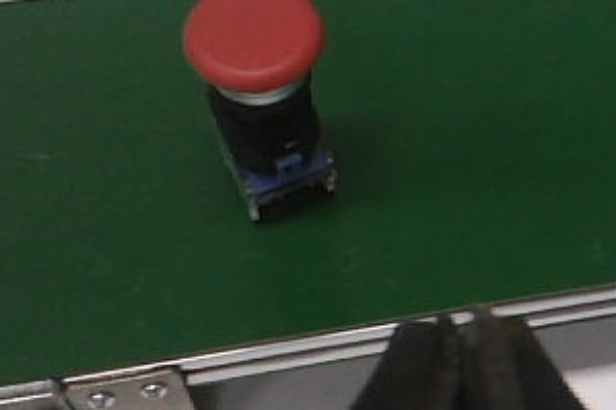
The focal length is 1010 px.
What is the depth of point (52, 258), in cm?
32.0
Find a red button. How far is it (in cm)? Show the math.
Position in the image: (254, 36)
Edges: (184, 36), (322, 36)
Size in pixels = 322 − 184 = 138 px
Real size ≈ 3.6 cm
Distance from the camera = focal length × real size / size in pixels = 1010 × 3.6 / 138 = 26.3 cm
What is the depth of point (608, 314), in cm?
33.7
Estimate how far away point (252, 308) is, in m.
0.314
